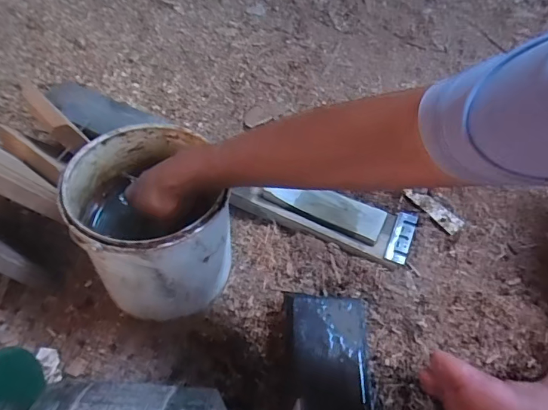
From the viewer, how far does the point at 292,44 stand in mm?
955

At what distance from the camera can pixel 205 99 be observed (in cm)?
83.9

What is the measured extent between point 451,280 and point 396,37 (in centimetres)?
58.5

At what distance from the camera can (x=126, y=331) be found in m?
0.559

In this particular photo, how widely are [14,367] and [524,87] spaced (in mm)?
450

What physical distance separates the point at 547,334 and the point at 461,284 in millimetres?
111

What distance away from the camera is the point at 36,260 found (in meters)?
0.591

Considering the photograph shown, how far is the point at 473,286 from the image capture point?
23.31 inches

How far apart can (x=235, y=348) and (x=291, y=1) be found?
0.848 metres

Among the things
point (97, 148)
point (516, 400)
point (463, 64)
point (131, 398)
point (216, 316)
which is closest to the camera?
point (131, 398)

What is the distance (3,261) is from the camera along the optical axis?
1.621 ft

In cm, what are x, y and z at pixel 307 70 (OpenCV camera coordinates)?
(6.7, -27.4, 89.0)

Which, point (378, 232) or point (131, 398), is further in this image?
point (378, 232)

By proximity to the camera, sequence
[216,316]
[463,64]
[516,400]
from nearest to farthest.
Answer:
[516,400], [216,316], [463,64]

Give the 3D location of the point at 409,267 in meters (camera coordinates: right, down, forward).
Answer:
(0.187, 0.086, 0.608)

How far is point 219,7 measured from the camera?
1.054 metres

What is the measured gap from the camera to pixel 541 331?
0.547 metres

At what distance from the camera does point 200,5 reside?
3.453 feet

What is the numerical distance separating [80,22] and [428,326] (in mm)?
920

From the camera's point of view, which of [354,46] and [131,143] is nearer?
[131,143]

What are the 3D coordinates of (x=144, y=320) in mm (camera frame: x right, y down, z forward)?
(-167, 150, 567)

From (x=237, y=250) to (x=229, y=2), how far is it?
711 millimetres

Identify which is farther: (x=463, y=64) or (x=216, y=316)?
(x=463, y=64)
